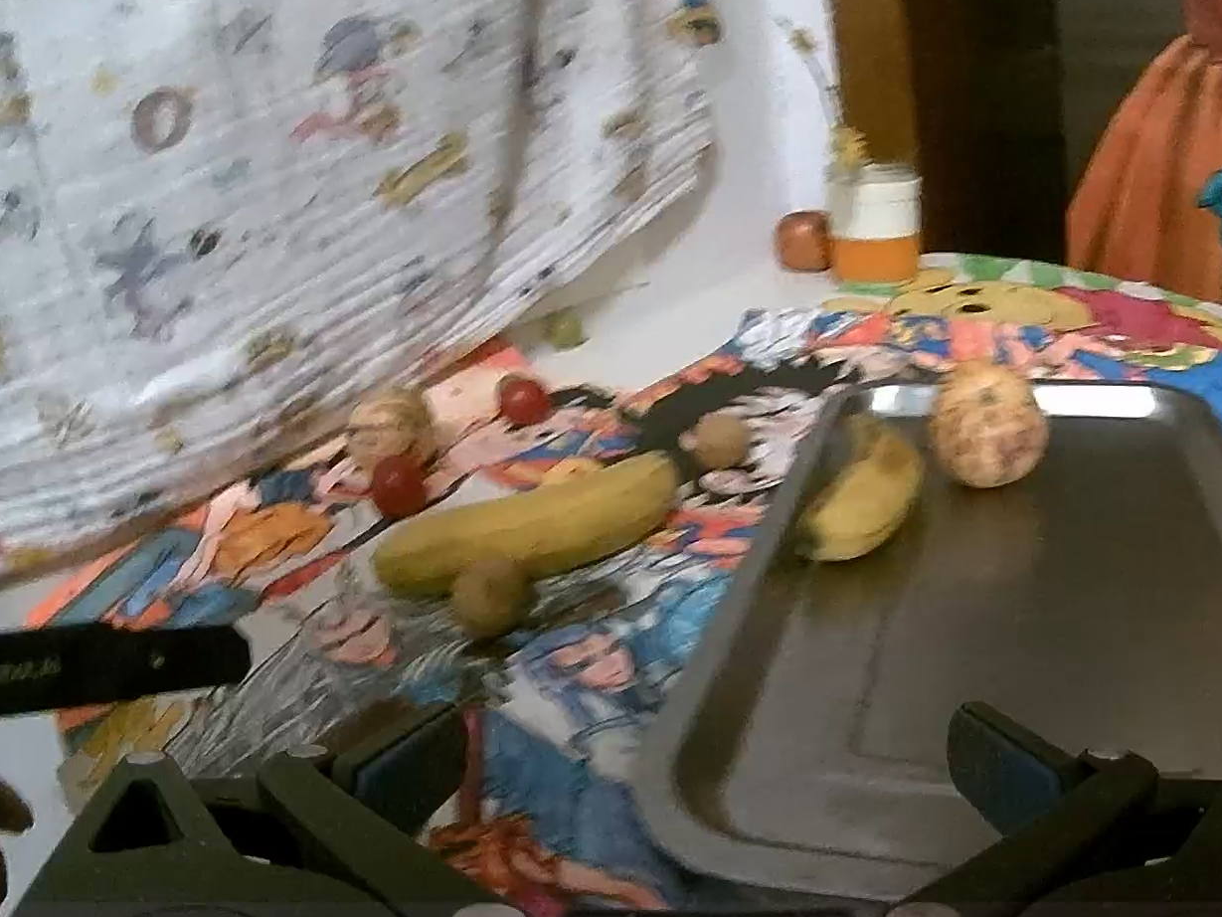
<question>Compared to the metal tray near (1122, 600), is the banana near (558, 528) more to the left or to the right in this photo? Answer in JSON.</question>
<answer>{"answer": "left"}</answer>
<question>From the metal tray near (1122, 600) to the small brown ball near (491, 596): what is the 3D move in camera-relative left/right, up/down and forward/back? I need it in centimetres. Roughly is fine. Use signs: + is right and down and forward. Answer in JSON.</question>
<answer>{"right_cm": -22, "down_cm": 0, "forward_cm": 2}</answer>
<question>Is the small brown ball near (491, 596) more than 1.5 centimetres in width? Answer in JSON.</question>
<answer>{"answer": true}</answer>
